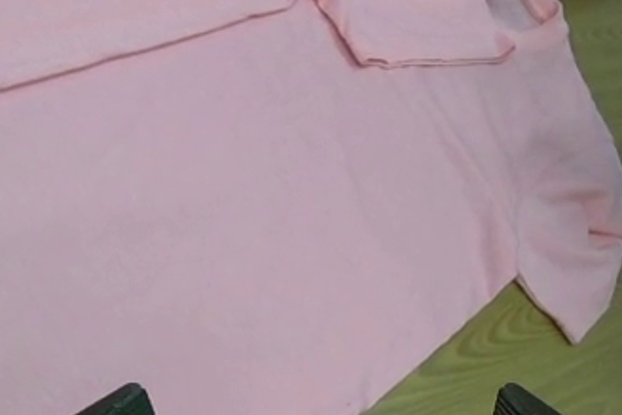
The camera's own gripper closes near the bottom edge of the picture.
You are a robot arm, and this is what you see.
[INFO] gripper lateral delta to the pink cloth @ (55,167): Left 143 millimeters
[INFO] the pink cloth @ (55,167) offset from the fingertips along pointing direction: 216 millimeters
